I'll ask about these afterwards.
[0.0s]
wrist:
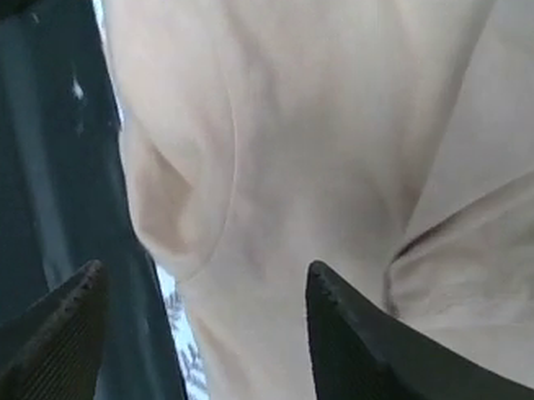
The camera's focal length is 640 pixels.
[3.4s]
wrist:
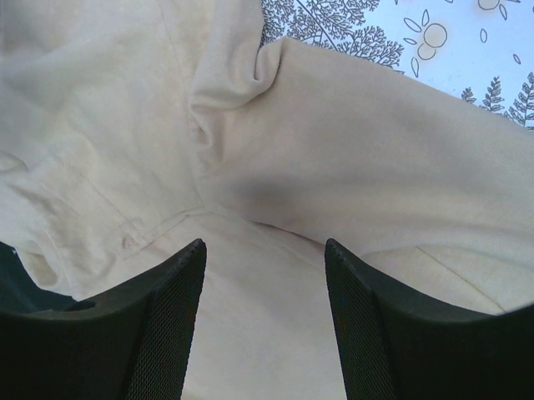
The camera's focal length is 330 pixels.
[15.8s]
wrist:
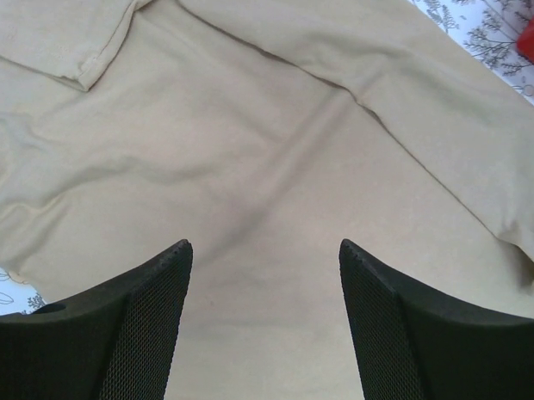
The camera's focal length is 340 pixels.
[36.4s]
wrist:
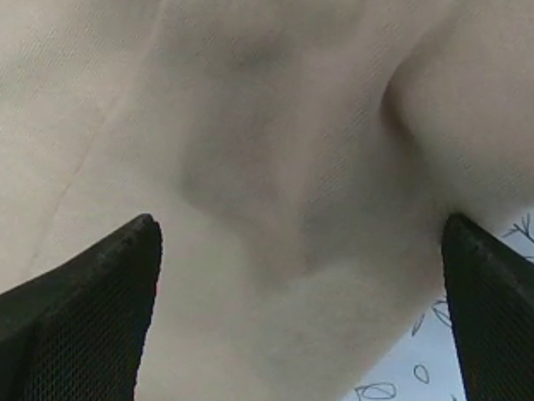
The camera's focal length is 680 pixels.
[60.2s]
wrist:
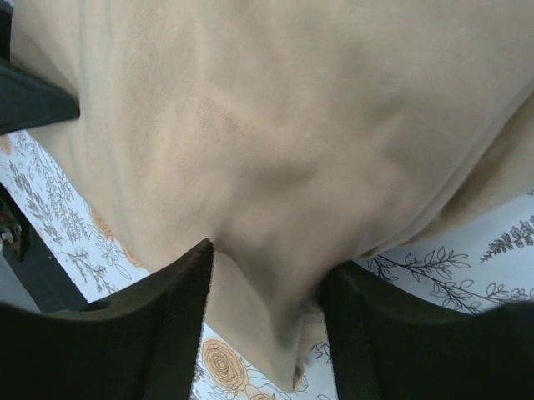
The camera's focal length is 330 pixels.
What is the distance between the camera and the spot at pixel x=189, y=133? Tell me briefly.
Somewhere near 14 cm.
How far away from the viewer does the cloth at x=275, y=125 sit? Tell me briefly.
12 cm, roughly.
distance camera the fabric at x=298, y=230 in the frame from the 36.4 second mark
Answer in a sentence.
I'd say 16 cm.
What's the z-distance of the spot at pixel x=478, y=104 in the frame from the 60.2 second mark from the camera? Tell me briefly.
9 cm from the camera.
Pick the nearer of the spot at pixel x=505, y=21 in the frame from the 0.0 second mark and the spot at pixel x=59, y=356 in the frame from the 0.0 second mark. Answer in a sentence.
The spot at pixel x=59, y=356 in the frame from the 0.0 second mark is closer to the camera.
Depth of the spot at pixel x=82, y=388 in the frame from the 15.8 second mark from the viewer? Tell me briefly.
Estimated at 7 cm.
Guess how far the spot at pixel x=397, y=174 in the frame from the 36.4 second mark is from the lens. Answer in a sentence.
The camera is 15 cm from the spot at pixel x=397, y=174 in the frame from the 36.4 second mark.
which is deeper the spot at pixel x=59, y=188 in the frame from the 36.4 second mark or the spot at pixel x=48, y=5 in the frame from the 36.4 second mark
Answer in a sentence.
The more distant is the spot at pixel x=59, y=188 in the frame from the 36.4 second mark.
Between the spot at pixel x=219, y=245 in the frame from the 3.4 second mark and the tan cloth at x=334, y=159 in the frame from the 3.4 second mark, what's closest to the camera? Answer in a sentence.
The tan cloth at x=334, y=159 in the frame from the 3.4 second mark is in front.
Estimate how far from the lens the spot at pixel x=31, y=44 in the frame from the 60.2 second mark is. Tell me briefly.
About 18 cm.
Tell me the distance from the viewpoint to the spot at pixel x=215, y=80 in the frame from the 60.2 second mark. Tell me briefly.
Maybe 13 cm.
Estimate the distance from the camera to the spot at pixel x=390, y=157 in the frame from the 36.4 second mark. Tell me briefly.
Looks like 14 cm.
